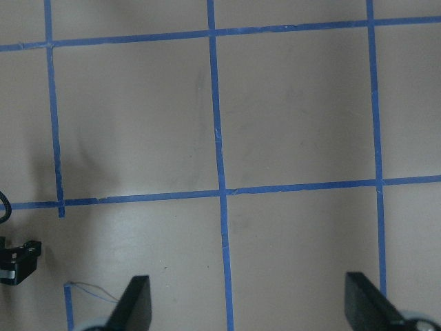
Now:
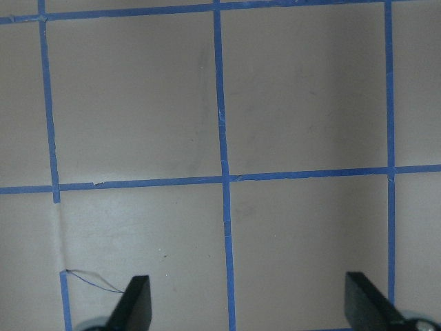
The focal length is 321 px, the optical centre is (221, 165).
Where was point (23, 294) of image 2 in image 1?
[29, 306]
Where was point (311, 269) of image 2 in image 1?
[305, 279]
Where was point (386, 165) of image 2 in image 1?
[374, 177]
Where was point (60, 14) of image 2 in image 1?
[66, 41]
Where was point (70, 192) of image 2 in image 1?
[75, 207]
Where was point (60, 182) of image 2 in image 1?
[65, 198]
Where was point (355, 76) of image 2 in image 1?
[342, 94]
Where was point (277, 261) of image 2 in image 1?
[273, 271]
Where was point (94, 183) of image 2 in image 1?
[98, 198]
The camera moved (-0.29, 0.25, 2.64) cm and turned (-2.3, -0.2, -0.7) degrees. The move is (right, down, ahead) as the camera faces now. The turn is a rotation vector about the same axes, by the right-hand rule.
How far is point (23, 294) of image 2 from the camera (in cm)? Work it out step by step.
In image 1: (29, 306)
Lens distortion: small
Corrected for the turn = (29, 306) rotated by (2.3, 0.2, 0.7) degrees = (32, 288)
Parallax in x = 32 - 23 = 9 px, too small to triangulate
Estimated depth ~ 47.9 cm
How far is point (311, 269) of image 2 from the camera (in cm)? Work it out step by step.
In image 1: (305, 279)
Lens distortion: small
Corrected for the turn = (305, 279) rotated by (2.3, 0.2, 0.7) degrees = (304, 266)
Parallax in x = 304 - 311 = -7 px, too small to triangulate
Estimated depth ~ 47.7 cm
